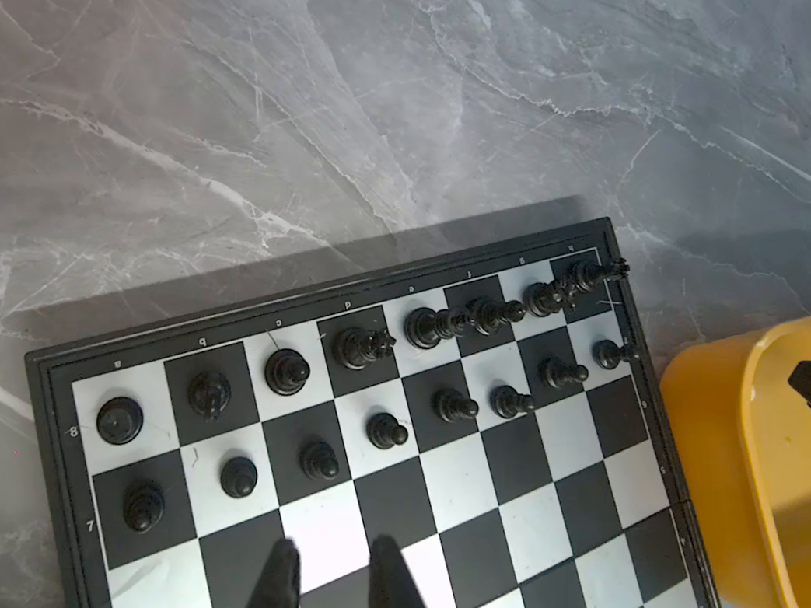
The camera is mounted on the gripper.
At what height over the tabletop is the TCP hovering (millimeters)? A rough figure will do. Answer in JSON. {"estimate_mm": 166}
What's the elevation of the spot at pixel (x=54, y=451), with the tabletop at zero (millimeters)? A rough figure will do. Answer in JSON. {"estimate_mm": 22}
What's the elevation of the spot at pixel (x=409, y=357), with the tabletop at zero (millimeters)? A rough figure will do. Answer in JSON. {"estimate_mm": 21}
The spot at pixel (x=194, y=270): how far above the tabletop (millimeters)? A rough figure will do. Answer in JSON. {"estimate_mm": 0}
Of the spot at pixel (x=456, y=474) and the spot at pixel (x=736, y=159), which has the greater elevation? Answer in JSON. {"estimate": "spot at pixel (x=456, y=474)"}
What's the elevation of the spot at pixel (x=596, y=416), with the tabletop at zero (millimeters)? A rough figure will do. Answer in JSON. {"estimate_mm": 21}
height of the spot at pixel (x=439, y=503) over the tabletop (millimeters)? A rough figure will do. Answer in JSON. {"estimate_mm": 21}
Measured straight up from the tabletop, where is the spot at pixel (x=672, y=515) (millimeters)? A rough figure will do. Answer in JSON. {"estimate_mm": 21}
